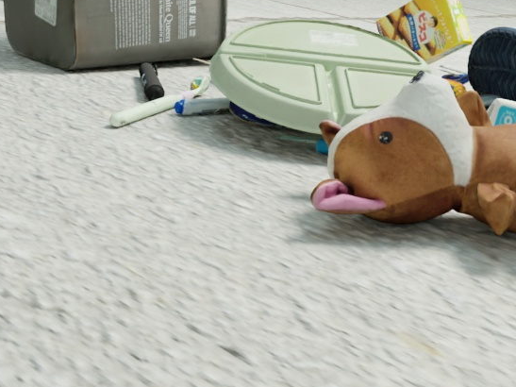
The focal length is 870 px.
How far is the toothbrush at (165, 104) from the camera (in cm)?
88.2
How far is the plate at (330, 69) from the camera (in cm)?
85.5
